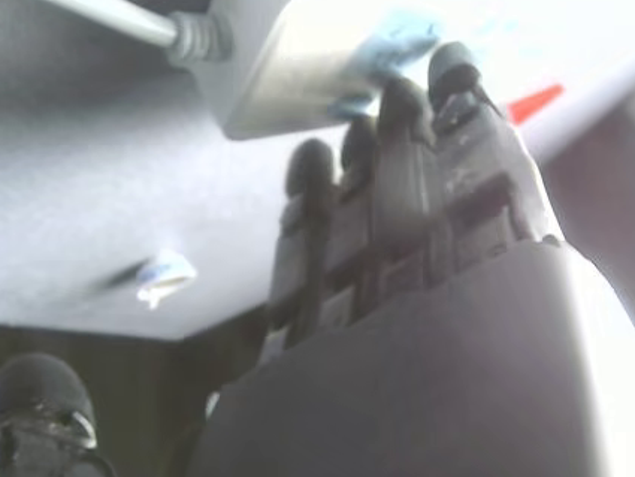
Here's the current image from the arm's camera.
<question>Find the real distance, not the image one, between point [632, 111] and point [103, 220].</question>
<answer>Roughly 64.1 cm.</answer>
<question>Compute the depth of point [103, 220] in camera coordinates.</question>
<answer>Roughly 25.9 cm.</answer>
<question>What depth does the camera see point [147, 201] at?</question>
<answer>Roughly 26.2 cm.</answer>
<question>dist point [154, 226] to point [67, 26]?</question>
<answer>Roughly 17.5 cm.</answer>
